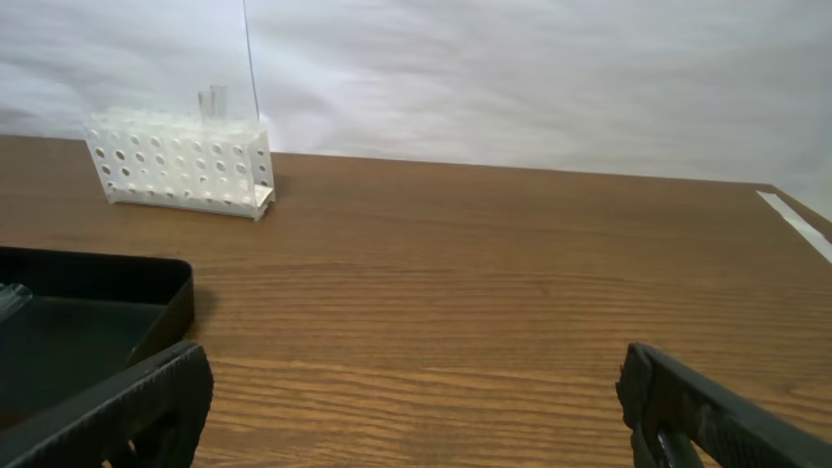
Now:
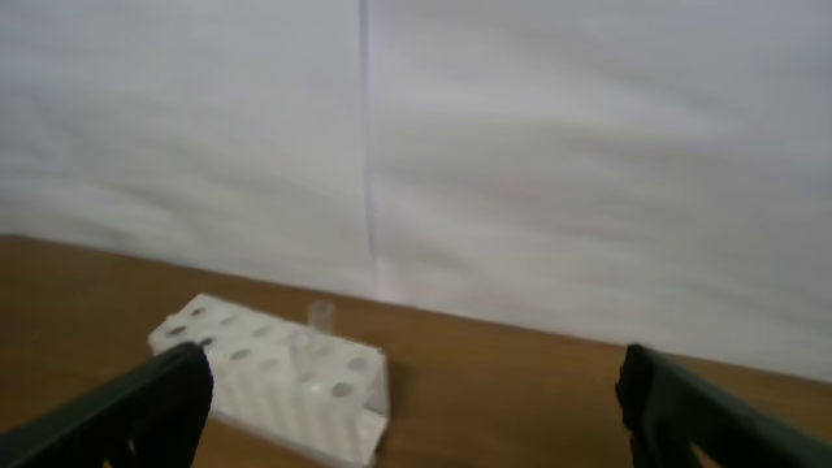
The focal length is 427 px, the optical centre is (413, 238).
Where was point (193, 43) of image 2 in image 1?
out of view
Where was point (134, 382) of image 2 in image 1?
on the gripper
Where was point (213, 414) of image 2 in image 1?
[140, 197]
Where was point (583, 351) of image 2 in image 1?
[416, 167]
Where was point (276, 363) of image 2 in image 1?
[184, 129]
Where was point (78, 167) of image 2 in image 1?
out of view
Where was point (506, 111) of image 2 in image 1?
out of view
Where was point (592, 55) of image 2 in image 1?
out of view
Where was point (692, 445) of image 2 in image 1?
on the gripper
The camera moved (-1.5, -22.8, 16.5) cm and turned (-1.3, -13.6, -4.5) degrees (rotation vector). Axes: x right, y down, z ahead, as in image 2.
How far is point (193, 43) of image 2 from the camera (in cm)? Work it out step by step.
Match in image 1: out of view, so can't triangulate
Depth ~ 37.8 cm
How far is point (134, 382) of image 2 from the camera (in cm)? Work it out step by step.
Match in image 1: it moves with the camera, so can't triangulate
Depth ~ 8.0 cm
